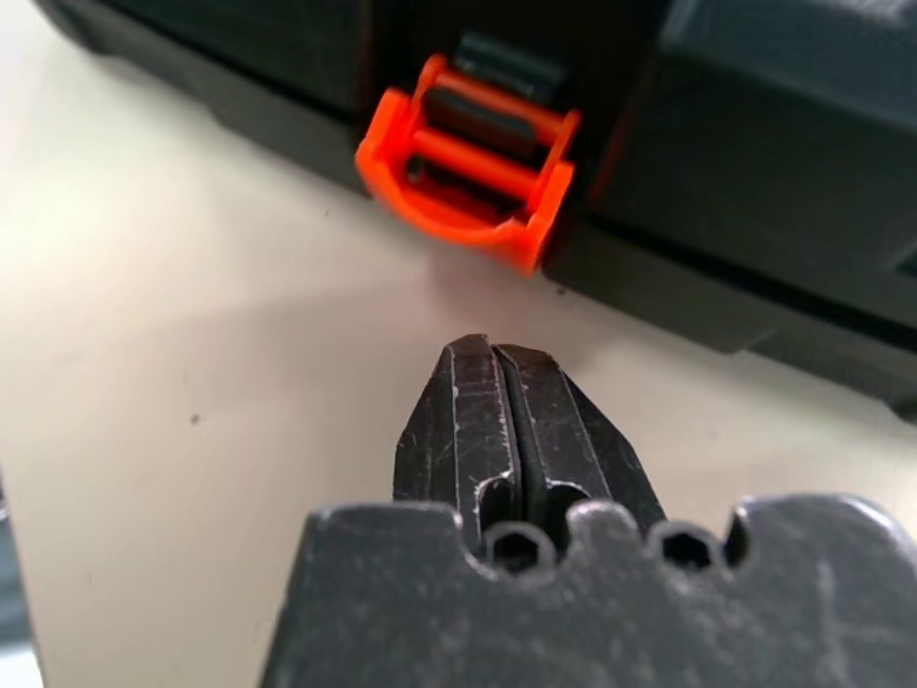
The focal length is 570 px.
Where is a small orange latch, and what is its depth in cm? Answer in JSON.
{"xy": [403, 136], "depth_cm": 7.9}
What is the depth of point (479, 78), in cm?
7.7
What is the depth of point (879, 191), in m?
0.064
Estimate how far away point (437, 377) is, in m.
0.081
